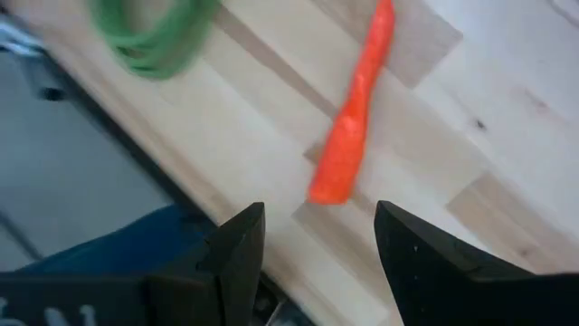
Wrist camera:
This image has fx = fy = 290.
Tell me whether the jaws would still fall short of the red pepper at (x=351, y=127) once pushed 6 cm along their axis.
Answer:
Yes.
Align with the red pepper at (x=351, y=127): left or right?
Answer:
Right.
